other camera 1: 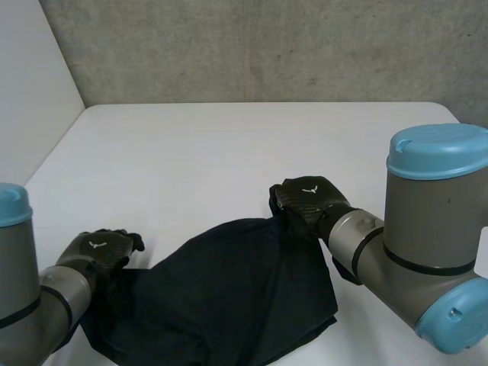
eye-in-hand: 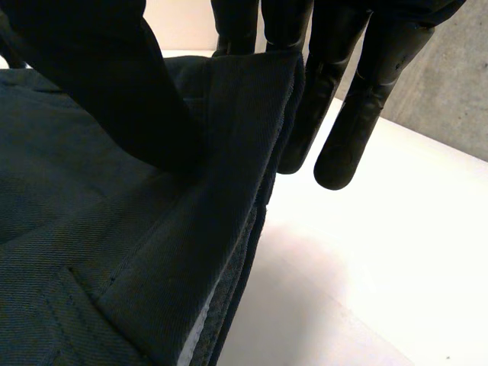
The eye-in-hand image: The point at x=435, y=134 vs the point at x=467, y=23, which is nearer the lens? Should be the point at x=467, y=23.
